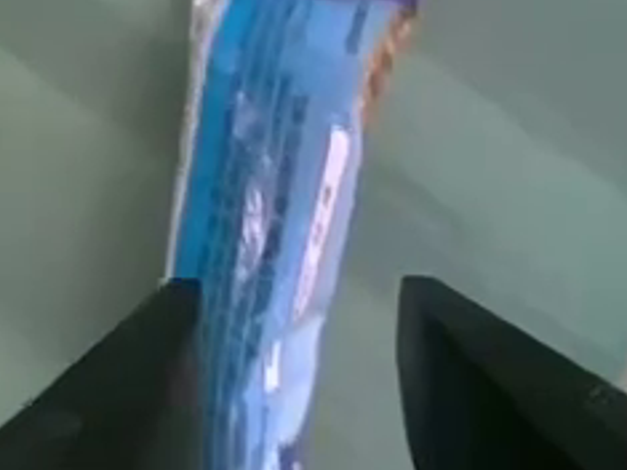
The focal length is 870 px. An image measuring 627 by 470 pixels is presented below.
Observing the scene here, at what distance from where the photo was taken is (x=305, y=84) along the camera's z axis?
0.13 metres

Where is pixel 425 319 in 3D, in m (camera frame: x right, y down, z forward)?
(0.011, 0.009, 0.094)

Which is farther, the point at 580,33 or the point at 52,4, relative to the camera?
the point at 580,33

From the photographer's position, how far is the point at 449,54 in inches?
6.45

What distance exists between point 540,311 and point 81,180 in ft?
0.30

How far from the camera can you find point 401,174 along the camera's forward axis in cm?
16.5

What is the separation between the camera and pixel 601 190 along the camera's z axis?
17.3 centimetres

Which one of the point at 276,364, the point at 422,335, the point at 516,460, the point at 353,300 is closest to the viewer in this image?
the point at 516,460

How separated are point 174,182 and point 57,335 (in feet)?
0.12

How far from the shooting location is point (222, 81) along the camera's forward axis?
0.434ft

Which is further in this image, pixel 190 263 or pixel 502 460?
pixel 190 263

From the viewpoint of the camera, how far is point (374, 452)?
17.1 cm

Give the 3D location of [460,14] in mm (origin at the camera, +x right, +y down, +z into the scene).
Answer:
(27, -41, 163)

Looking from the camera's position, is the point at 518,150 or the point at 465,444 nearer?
the point at 465,444

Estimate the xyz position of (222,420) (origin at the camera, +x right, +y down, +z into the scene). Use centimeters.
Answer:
(-1.4, 2.7, 13.1)

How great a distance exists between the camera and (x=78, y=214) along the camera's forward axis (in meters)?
0.15

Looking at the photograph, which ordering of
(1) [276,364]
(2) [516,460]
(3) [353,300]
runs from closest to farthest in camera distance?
(2) [516,460], (1) [276,364], (3) [353,300]

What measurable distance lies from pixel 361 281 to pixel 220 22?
58 millimetres

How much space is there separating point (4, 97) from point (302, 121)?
0.186 feet

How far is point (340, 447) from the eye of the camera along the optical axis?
6.67 inches

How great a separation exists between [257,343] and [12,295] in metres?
0.05

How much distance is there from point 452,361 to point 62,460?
0.127 feet

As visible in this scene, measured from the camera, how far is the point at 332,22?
0.442 ft
